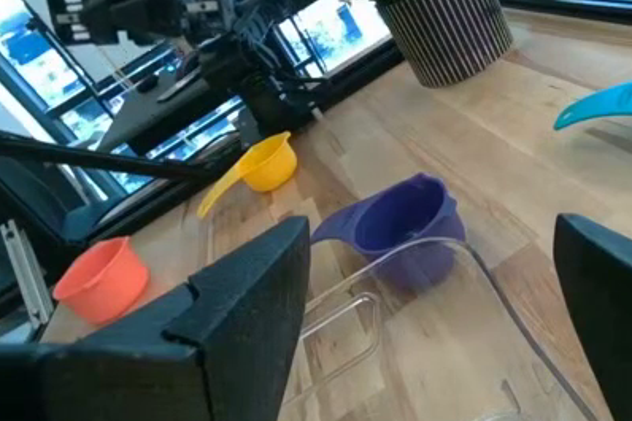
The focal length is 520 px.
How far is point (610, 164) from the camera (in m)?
0.365
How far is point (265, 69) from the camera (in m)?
0.723
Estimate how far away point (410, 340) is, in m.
0.323
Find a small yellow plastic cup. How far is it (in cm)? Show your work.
Location: (264, 167)
Edges: (205, 196), (292, 152)
Apparent size = √((292 − 205)² + (196 − 152)²) = 97 px
Real size ≈ 11.4 cm
Depth = focal length × real size ÷ apparent size = 520 × 11.4 ÷ 97 = 61.1 cm
